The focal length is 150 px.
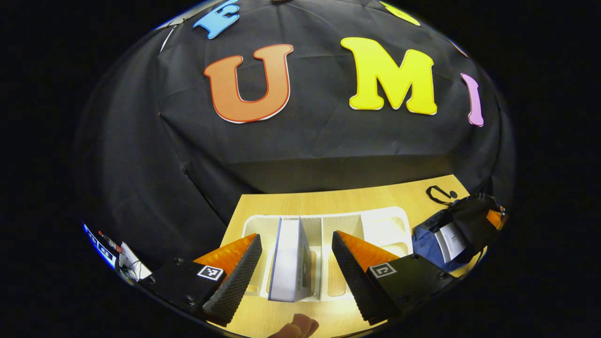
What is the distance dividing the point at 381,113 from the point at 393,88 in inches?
4.25

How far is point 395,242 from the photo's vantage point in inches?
8.30

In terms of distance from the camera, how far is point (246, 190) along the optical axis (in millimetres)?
628

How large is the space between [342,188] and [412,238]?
359 millimetres

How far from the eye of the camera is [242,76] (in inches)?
13.38

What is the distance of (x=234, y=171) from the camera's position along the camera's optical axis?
1.773ft

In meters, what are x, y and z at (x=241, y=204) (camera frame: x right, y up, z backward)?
(-0.233, -0.152, -0.574)

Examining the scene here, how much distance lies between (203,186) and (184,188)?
10.0 centimetres

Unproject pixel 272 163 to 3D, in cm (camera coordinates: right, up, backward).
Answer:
(-9.1, 3.4, -51.4)

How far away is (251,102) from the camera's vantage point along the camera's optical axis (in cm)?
39.1

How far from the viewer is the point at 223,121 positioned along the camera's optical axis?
0.422m

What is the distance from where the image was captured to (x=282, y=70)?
1.099 ft

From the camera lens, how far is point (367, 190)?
0.570 metres

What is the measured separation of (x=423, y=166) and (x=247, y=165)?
0.745 m

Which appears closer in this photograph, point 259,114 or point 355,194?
point 259,114

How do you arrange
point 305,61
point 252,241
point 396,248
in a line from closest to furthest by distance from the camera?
point 252,241 → point 396,248 → point 305,61

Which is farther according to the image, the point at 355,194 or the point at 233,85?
the point at 355,194

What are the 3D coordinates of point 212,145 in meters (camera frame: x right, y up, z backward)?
(-0.307, 0.110, -0.469)

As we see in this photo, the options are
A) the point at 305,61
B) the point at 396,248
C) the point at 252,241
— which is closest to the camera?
the point at 252,241

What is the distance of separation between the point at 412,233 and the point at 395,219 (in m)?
0.238

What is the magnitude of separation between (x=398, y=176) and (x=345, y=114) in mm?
379

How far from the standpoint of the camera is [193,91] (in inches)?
13.51
